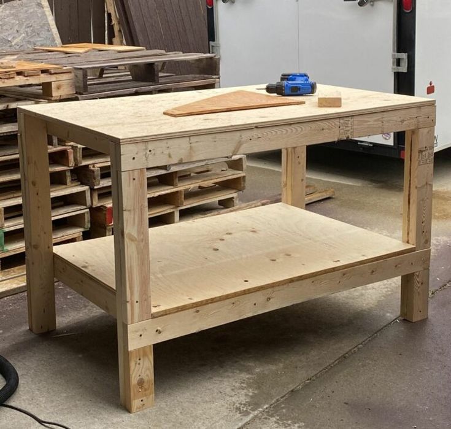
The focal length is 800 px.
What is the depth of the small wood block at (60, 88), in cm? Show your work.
Edge pixels: (42, 91), (74, 87)
Actual size ~ 19.0 cm
Size in pixels = sqrt((74 - 42)**2 + (91 - 87)**2) = 32 px
Depth = focal length * actual size / size in pixels = 800 * 19.0 / 32 = 475.0 cm
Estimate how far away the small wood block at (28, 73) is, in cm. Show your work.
Edge pixels: (16, 74), (41, 72)
Actual size ~ 13.7 cm
Size in pixels = sqrt((41 - 16)**2 + (74 - 72)**2) = 25 px
Depth = focal length * actual size / size in pixels = 800 * 13.7 / 25 = 438.4 cm
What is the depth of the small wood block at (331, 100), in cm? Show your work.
Edge pixels: (317, 99), (341, 99)
Actual size ~ 11.1 cm
Size in pixels = 341 - 317 = 24 px
Depth = focal length * actual size / size in pixels = 800 * 11.1 / 24 = 370.0 cm
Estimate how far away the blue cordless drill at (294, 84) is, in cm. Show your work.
Edge pixels: (265, 86), (316, 84)
Actual size ~ 25.4 cm
Size in pixels = sqrt((316 - 265)**2 + (86 - 84)**2) = 51 px
Depth = focal length * actual size / size in pixels = 800 * 25.4 / 51 = 398.4 cm
